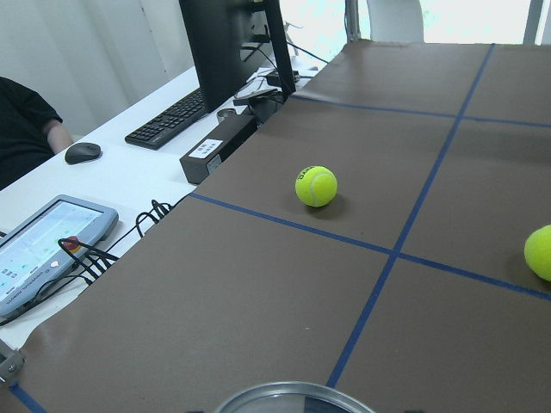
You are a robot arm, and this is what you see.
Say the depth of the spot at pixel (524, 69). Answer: 105 centimetres
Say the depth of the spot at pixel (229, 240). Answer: 67 centimetres
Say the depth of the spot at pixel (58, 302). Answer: 74 centimetres
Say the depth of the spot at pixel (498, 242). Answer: 58 centimetres
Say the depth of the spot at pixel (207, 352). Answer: 50 centimetres
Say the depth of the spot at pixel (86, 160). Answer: 119 centimetres
